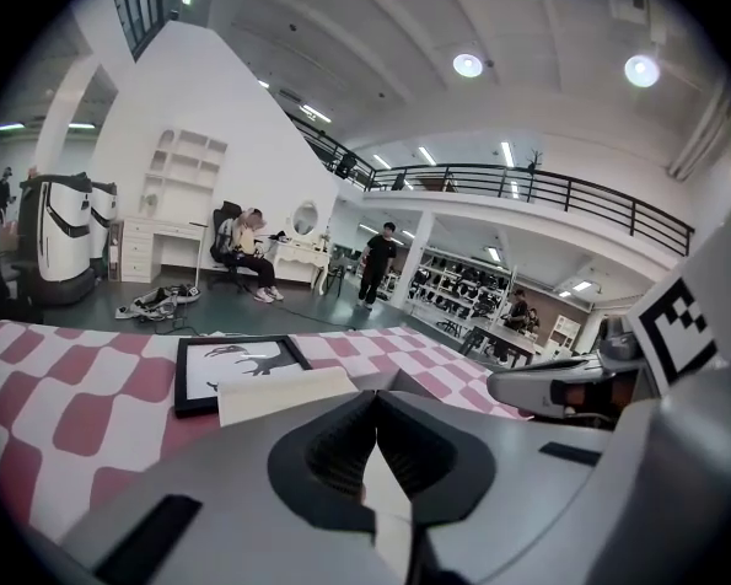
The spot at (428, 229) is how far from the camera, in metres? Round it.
The depth is 3.79m.
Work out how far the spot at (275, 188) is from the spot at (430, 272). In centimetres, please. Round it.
Close to 337cm.
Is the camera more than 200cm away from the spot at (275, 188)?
yes
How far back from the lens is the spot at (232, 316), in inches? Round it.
67in.
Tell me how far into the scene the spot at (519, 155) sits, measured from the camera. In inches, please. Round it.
Its depth is about 115in.
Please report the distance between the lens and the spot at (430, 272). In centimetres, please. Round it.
Close to 397cm.
